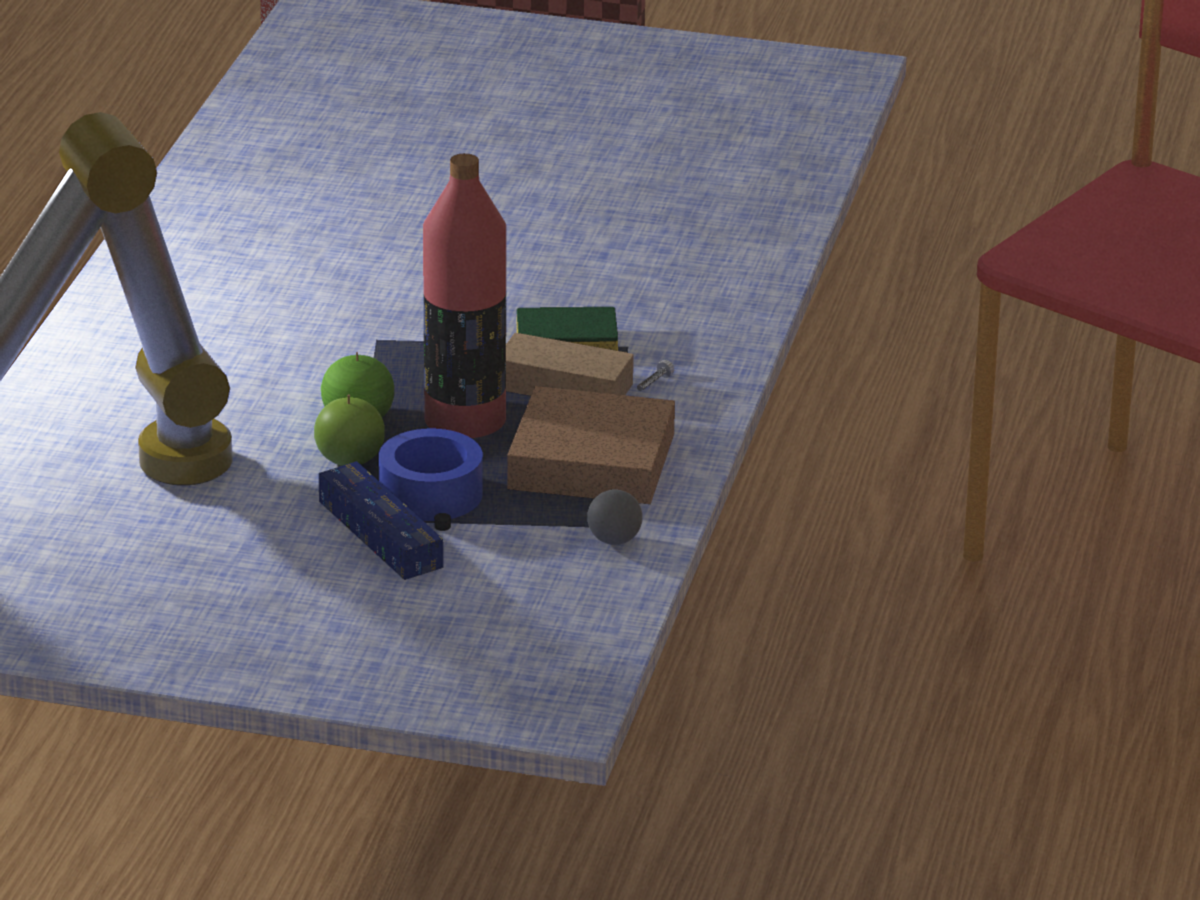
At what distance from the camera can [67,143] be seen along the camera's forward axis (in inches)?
175.01

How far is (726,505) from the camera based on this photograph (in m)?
6.22

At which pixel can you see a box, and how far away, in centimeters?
(381, 520), 449.9 centimeters

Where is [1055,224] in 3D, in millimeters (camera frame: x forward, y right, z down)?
(5978, 618, -306)

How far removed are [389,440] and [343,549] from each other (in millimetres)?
153

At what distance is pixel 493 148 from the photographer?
208.97 inches

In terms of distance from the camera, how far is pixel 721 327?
4933 mm

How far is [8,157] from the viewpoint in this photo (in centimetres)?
712.3

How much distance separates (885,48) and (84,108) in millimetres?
1364

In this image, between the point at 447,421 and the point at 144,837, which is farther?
the point at 144,837

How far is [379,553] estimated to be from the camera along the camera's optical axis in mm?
4503

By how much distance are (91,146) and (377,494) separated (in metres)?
0.47

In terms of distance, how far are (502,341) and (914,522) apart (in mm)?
1614

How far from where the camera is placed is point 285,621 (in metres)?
4.40

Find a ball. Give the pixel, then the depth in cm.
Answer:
[614, 517], 449.7 cm

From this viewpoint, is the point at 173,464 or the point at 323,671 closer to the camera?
the point at 323,671

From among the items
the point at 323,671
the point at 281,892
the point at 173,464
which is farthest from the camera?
the point at 281,892

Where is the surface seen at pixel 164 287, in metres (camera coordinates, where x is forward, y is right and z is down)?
(4.515, -0.446, -0.166)

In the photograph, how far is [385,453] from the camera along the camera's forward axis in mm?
4592
